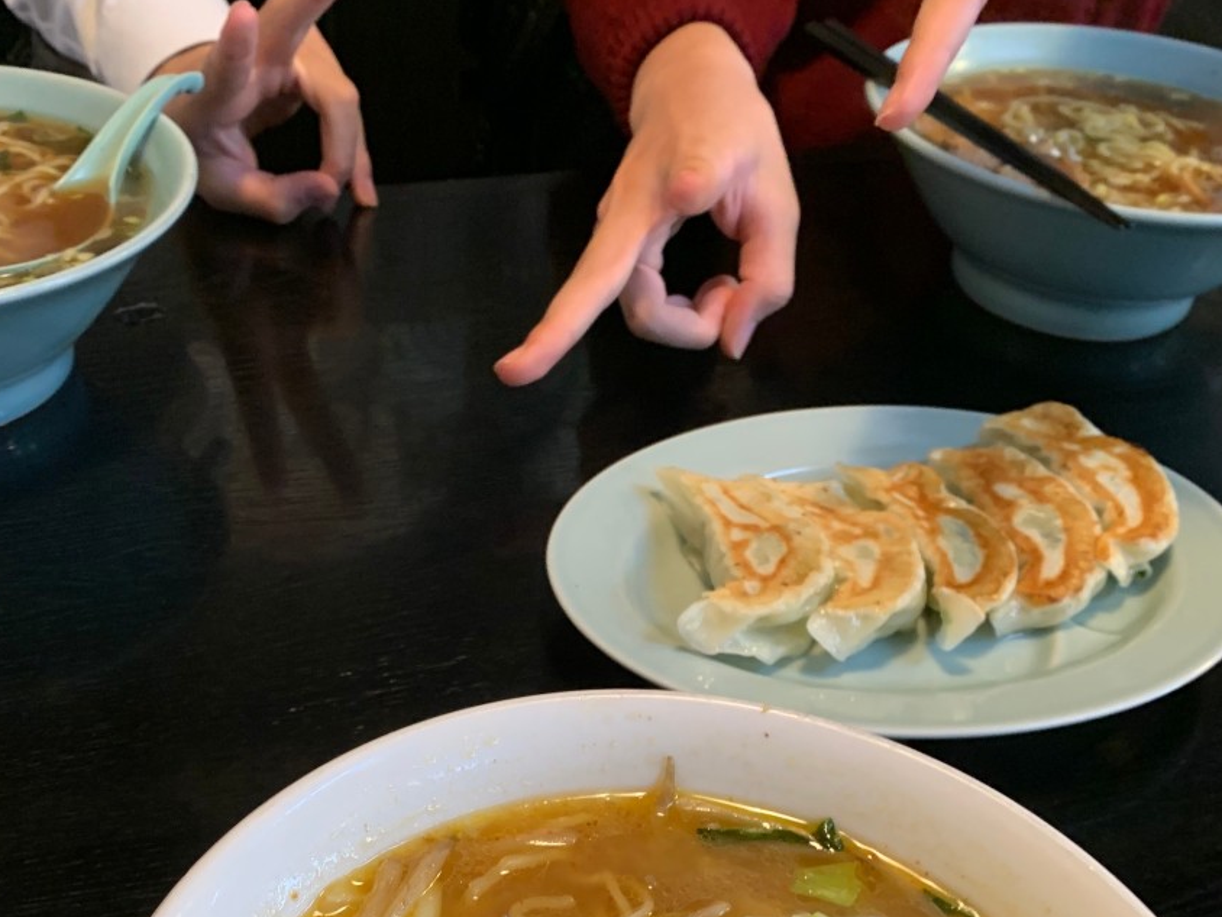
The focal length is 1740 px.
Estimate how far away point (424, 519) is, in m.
0.696
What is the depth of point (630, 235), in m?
0.733
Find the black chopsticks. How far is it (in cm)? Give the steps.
Position in the image: (962, 122)
Opposite edges: (808, 25), (1128, 226)
Size in the image = √((1128 - 808)² + (226 - 25)²) = 378 px
True size ≈ 16.5 cm
Distance = focal length × true size / size in the image = 1740 × 16.5 / 378 = 76.0 cm
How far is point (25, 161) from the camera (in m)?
0.780
